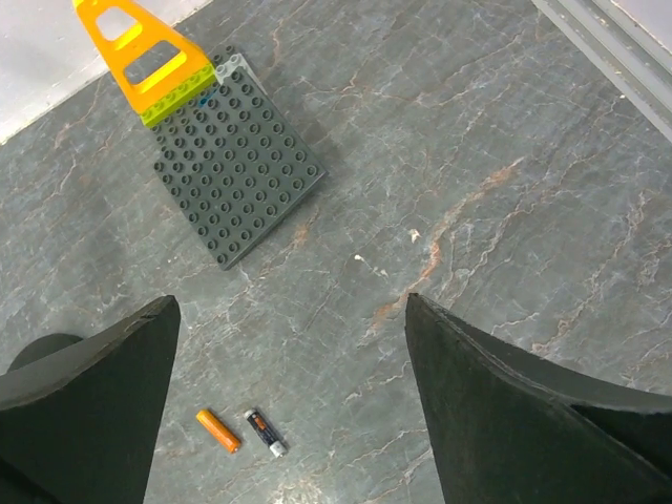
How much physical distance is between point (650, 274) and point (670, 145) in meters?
0.097

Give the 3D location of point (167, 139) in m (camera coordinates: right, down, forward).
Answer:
(-0.180, -0.121, 0.470)

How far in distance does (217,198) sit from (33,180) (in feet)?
0.961

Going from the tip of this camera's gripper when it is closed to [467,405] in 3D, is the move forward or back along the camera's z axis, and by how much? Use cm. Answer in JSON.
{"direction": "back", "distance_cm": 4.9}

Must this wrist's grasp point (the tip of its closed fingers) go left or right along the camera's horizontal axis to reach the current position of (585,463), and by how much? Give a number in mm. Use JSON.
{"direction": "right", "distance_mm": 47}

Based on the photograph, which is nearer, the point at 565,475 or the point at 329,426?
the point at 565,475

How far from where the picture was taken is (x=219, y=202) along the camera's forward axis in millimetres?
398

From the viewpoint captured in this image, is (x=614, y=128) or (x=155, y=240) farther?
(x=155, y=240)

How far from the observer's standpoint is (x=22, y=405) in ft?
0.201

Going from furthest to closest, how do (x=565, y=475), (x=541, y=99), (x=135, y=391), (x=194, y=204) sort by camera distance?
(x=194, y=204) > (x=541, y=99) > (x=135, y=391) > (x=565, y=475)

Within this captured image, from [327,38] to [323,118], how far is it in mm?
95

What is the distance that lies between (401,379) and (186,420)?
18.3cm

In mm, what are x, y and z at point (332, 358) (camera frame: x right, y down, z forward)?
(-3, 83, 354)

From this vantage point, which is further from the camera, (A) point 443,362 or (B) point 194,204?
(B) point 194,204

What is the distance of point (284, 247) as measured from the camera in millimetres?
396

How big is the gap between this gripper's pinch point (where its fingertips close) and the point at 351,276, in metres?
0.224

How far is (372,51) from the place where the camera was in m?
0.437

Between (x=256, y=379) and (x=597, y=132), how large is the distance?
12.73 inches

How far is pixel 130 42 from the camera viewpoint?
1.337ft

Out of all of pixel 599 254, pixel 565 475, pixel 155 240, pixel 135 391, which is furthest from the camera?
pixel 155 240

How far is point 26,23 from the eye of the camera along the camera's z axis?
0.482m

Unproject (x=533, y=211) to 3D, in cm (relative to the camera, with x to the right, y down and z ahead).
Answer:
(14.6, -3.0, 34.9)

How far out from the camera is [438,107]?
39.9 cm

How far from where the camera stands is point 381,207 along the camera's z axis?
38.4 centimetres

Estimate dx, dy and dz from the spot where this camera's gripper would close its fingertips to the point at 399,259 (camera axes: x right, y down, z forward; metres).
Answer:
(0.064, -0.011, 0.216)

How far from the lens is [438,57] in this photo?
1.363 feet
